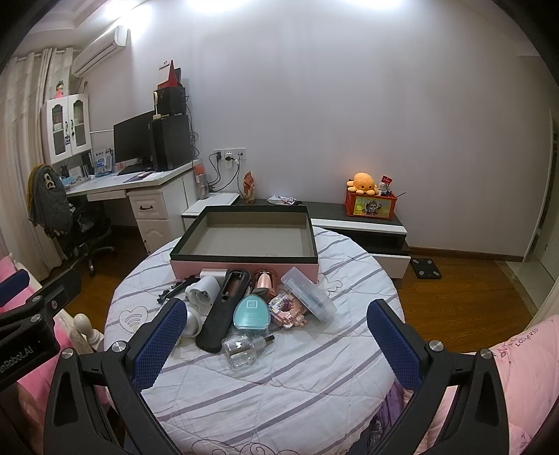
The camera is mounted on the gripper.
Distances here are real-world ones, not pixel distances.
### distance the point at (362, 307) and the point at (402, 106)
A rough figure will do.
Close to 148cm.

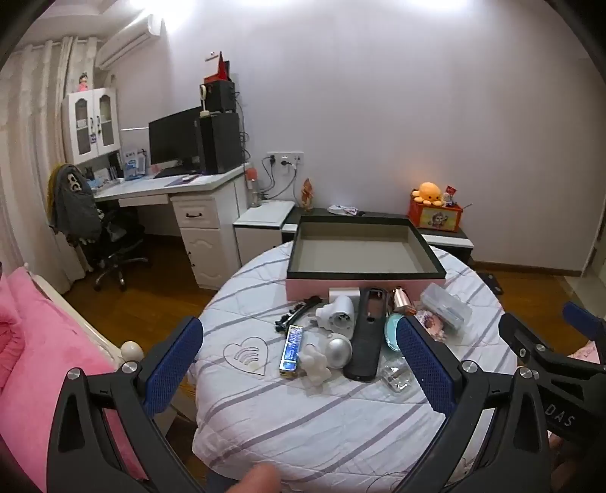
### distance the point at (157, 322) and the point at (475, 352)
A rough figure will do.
Close to 153cm.

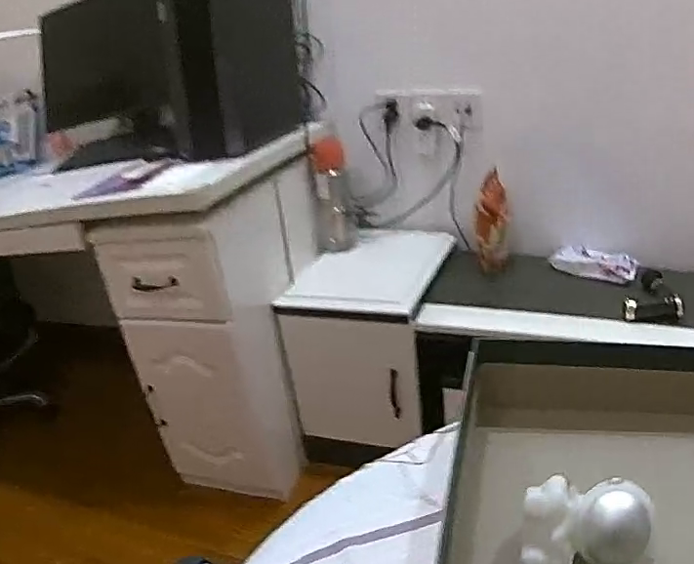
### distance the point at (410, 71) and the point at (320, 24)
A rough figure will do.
Close to 25cm.

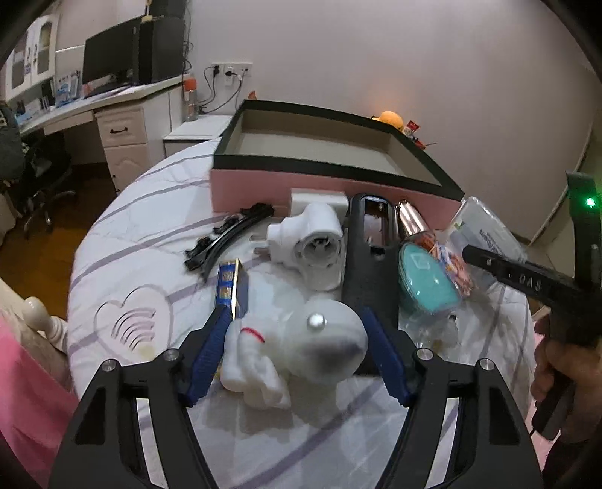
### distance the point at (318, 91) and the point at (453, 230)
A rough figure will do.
Close to 127cm.

